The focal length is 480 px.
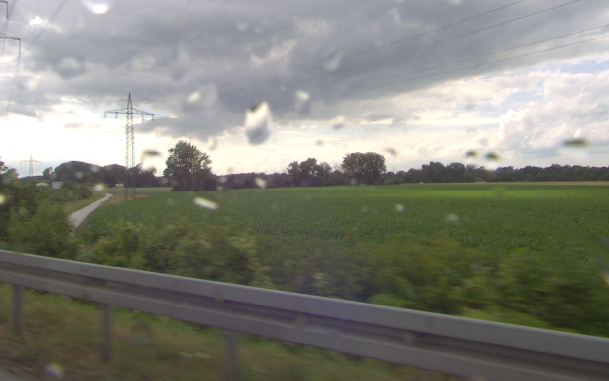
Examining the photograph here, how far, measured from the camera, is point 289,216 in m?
56.6

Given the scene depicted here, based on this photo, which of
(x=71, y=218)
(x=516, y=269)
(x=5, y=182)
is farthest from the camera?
(x=516, y=269)

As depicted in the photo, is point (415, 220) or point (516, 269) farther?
point (415, 220)

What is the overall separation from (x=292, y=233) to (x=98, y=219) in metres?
24.9

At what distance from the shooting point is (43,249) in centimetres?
897

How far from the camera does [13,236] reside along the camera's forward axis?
28.0 feet

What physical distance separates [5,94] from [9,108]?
28cm

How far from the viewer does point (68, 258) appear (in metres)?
9.11

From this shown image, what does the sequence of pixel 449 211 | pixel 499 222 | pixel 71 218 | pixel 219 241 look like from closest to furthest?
1. pixel 219 241
2. pixel 71 218
3. pixel 499 222
4. pixel 449 211

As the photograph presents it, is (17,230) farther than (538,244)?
No

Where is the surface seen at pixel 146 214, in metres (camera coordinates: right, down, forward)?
(-19.88, 2.93, 59.54)

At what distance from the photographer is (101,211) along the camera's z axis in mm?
67073

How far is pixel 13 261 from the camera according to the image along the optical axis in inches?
352

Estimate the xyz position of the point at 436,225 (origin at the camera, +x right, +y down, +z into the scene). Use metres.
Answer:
(11.06, 2.81, 42.66)

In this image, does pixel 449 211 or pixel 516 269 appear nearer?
pixel 516 269

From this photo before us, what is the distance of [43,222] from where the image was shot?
886cm

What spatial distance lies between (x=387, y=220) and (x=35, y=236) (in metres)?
41.6

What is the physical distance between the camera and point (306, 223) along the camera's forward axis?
1873 inches

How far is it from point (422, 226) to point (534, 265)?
66.6ft

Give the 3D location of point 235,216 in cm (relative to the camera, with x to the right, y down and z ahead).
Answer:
(-823, 289, 5670)

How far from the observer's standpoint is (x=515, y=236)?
3753 cm

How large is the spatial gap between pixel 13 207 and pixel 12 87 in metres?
3.68

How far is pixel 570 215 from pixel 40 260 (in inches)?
2262
